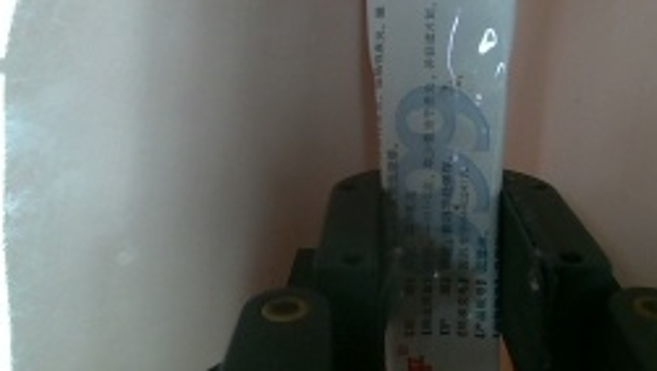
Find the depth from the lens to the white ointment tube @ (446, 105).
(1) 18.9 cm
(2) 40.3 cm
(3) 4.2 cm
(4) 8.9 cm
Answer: 4
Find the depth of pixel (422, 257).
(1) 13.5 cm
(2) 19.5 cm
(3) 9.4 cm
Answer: 3
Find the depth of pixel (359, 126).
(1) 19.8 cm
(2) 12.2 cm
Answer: 2
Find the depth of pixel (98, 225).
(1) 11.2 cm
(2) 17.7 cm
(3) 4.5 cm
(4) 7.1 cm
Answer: 1
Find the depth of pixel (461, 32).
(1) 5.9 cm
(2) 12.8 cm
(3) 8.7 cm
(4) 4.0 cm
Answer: 3
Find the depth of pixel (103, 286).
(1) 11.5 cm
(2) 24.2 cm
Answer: 1
